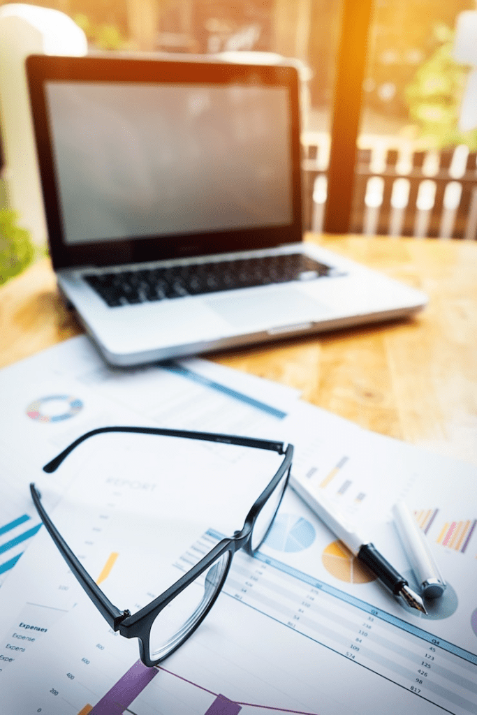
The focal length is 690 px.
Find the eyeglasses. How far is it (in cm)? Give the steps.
Position in the image: (200, 579)
Edge pixels: (114, 628), (276, 442)
Apparent span = √((276 - 114)² + (628 - 442)²) = 247 px
Real span ≈ 11.3 cm
Depth = focal length · real span / apparent span = 690 · 11.3 / 247 = 31.6 cm
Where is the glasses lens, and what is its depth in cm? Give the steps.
Position in the image: (185, 609)
Edge pixels: (149, 655), (230, 556)
Apparent span = √((230 - 149)² + (655 - 556)²) = 128 px
Real span ≈ 5.9 cm
Depth = focal length · real span / apparent span = 690 · 5.9 / 128 = 31.8 cm
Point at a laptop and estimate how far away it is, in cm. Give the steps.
Position in the image: (186, 207)
Edge pixels: (26, 61), (321, 330)
Apparent span = √((321 - 26)² + (330 - 61)²) = 399 px
Real span ≈ 35.7 cm
Depth = focal length · real span / apparent span = 690 · 35.7 / 399 = 61.7 cm
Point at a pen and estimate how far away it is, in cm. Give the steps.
Position in the image: (360, 547)
Edge pixels: (294, 480), (425, 613)
Apparent span = √((425 - 294)² + (613 - 480)²) = 187 px
Real span ≈ 9.3 cm
Depth = focal length · real span / apparent span = 690 · 9.3 / 187 = 34.3 cm
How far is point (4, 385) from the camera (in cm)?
48.1
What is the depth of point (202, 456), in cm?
41.3
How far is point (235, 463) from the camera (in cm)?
40.7
